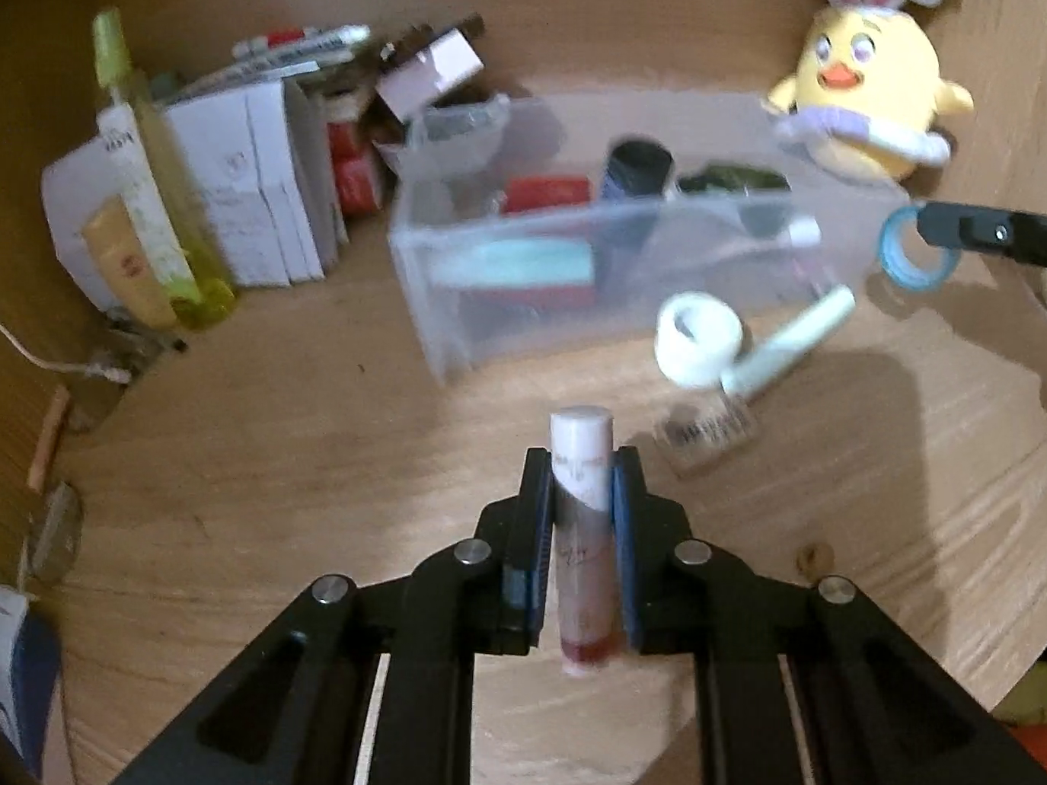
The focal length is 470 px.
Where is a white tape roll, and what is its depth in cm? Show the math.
Position in the image: (697, 345)
Endpoints: (656, 336), (741, 345)
Apparent size = sqrt((741 - 656)**2 + (345 - 336)**2) = 85 px
Physical size ~ 3.7 cm
Distance from the camera = focal length * physical size / apparent size = 470 * 3.7 / 85 = 20.5 cm
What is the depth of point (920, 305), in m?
0.249
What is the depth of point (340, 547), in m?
0.148
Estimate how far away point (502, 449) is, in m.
0.183
